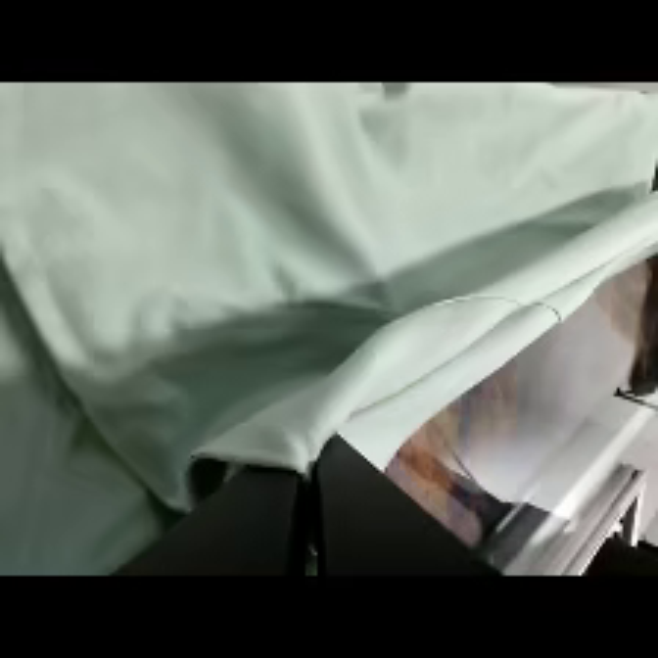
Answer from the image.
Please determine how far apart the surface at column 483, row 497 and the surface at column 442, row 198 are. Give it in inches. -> 11.6 inches.
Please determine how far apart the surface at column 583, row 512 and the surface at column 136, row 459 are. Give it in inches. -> 26.3 inches.
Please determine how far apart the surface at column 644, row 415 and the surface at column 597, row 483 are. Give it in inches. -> 6.0 inches.
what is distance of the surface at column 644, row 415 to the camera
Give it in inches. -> 34.9 inches.
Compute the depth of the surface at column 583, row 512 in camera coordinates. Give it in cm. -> 80.2 centimetres.
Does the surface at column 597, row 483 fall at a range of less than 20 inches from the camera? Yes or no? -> No.
